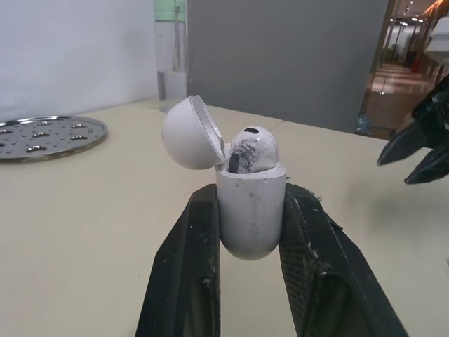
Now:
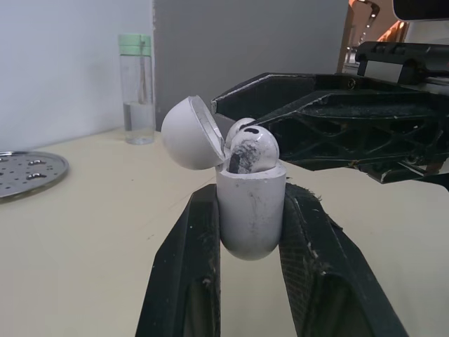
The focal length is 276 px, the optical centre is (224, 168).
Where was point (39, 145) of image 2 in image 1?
[80, 111]
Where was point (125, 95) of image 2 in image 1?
[159, 63]
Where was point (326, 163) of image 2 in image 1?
moved
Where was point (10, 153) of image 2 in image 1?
[54, 117]
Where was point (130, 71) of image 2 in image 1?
[164, 37]
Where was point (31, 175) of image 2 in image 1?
[74, 136]
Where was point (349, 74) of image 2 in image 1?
moved
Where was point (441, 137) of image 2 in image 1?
moved
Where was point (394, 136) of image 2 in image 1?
moved
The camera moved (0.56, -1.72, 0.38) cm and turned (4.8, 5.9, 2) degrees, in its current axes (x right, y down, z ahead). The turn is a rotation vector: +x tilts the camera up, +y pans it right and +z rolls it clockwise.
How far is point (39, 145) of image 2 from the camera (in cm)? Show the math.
Match in image 1: (80, 111)
Lens distortion: small
Corrected for the turn = (80, 111) rotated by (-4.8, -5.9, -2) degrees = (42, 138)
Shift in y = 138 − 145 = -7 px, too small to triangulate
Depth ≈ 60.8 cm
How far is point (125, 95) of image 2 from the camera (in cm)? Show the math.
Match in image 1: (159, 63)
Lens distortion: small
Corrected for the turn = (159, 63) rotated by (-4.8, -5.9, -2) degrees = (127, 89)
Shift in y = 89 − 95 = -6 px, too small to triangulate
Depth ≈ 64.4 cm
